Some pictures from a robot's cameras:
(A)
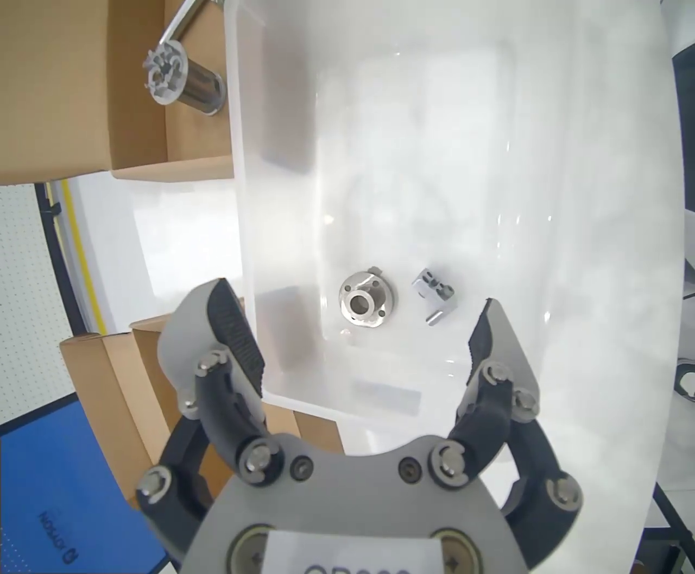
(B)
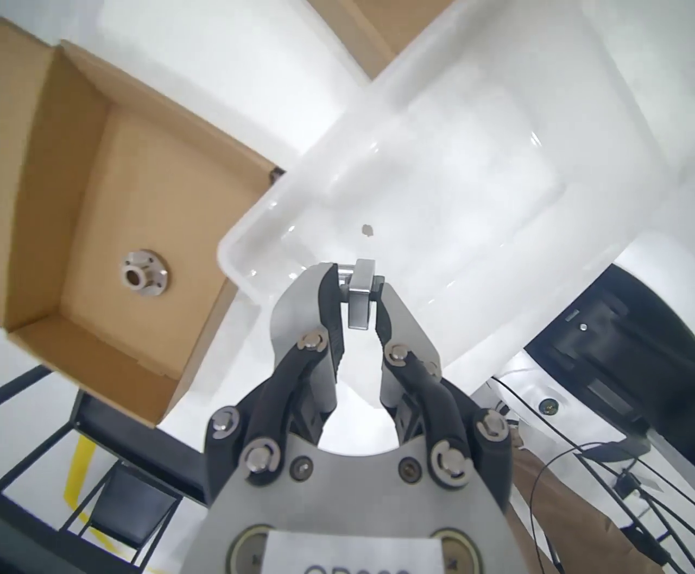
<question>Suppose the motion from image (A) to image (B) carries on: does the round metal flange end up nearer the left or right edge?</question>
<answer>Left.</answer>
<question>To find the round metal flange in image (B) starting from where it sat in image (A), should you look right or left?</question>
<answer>Left.</answer>
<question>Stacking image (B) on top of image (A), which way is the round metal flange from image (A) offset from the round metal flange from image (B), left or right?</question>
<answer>Right.</answer>
